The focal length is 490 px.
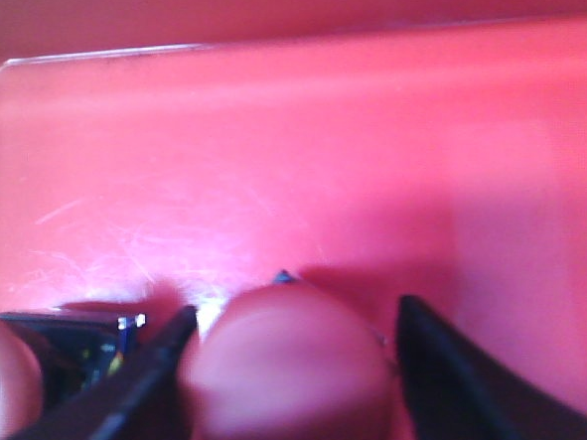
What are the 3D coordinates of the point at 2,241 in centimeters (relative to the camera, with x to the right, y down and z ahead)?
(-9.8, 0.7, 16.7)

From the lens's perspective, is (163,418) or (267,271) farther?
(267,271)

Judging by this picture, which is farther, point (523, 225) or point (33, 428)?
point (523, 225)

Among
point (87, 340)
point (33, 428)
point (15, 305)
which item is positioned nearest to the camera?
point (33, 428)

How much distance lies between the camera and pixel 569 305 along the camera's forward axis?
6.39 inches

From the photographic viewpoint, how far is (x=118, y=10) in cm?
15.5

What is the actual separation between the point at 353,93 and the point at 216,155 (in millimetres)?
53

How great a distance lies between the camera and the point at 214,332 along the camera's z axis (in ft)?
0.284

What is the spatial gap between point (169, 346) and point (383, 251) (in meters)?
0.092

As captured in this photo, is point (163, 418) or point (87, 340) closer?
point (163, 418)

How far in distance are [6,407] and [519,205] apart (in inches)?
6.11

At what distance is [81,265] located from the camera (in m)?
0.166

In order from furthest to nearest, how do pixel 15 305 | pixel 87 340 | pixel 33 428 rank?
1. pixel 15 305
2. pixel 87 340
3. pixel 33 428

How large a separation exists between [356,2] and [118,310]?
5.05 inches

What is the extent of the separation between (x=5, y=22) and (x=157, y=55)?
4.7 cm

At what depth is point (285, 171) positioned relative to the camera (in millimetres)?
170

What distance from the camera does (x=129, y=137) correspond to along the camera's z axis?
0.172 metres

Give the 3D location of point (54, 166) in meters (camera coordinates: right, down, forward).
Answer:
(-0.083, -0.019, 0.171)

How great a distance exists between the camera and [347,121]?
0.172 meters

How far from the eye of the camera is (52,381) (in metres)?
0.106

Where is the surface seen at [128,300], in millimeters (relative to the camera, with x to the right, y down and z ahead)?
(-54, 27, 164)

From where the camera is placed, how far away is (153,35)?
17.0cm

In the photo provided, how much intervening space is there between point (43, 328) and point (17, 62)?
107 millimetres
